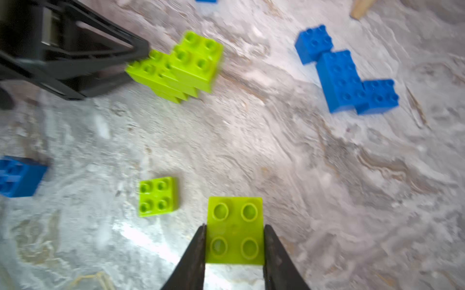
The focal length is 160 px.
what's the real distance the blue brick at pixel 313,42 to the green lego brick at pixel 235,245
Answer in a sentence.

The straight-line distance between the blue brick at pixel 313,42 and the green lego brick at pixel 235,245 is 8.4 in.

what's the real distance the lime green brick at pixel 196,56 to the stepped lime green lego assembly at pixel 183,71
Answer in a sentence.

The straight-line distance between the lime green brick at pixel 196,56 and the stepped lime green lego assembly at pixel 183,71 is 0.6 in.

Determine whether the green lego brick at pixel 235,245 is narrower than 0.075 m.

yes

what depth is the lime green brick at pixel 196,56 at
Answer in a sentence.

In this image, the depth of the lime green brick at pixel 196,56 is roughly 5.0 in.

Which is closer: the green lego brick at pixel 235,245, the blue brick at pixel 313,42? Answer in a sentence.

Of the green lego brick at pixel 235,245 and the blue brick at pixel 313,42, nearest the camera position is the green lego brick.

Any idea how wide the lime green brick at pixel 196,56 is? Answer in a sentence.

In reality, the lime green brick at pixel 196,56 is 1.5 in wide.

